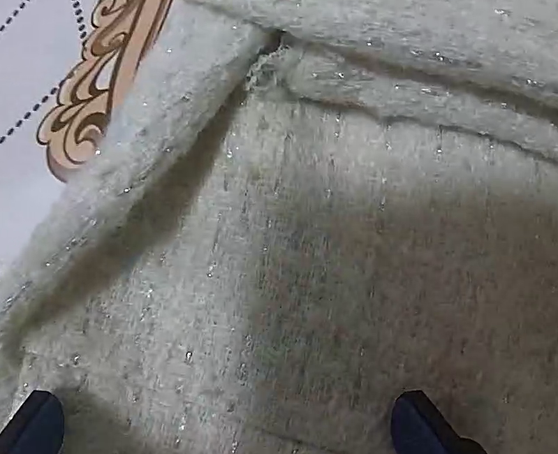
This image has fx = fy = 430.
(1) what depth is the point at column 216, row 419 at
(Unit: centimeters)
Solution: 11.0 cm
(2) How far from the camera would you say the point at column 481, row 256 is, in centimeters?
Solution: 11.4 cm
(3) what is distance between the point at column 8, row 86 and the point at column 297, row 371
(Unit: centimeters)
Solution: 15.0 cm
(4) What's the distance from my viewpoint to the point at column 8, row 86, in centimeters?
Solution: 13.9 cm
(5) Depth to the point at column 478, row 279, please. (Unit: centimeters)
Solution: 11.3 cm
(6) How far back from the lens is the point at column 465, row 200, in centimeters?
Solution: 11.8 cm
